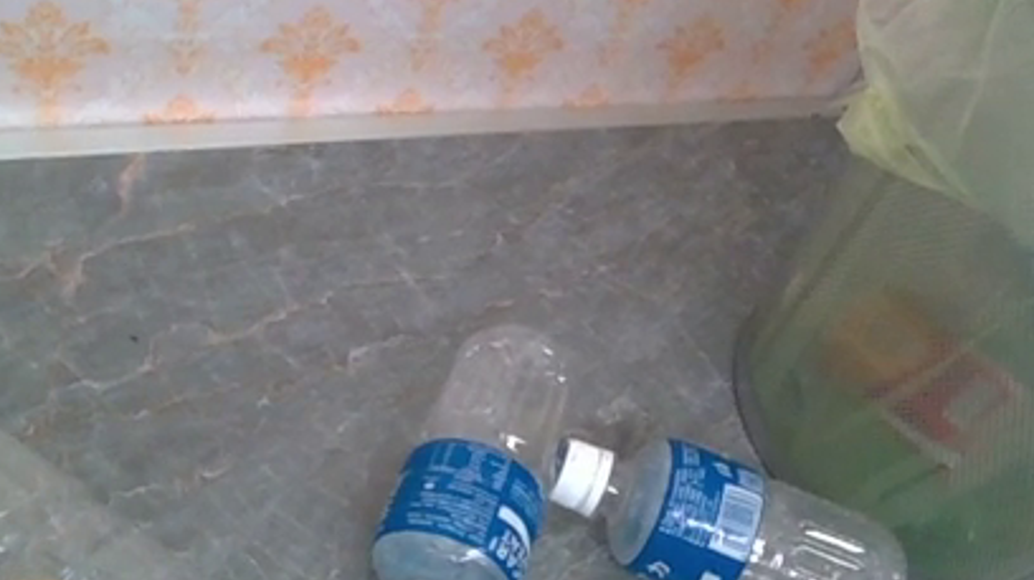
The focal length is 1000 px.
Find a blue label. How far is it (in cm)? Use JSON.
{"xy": [700, 545], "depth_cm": 42.7}
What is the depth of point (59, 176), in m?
0.512
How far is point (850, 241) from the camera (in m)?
0.472
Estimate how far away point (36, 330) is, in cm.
45.0
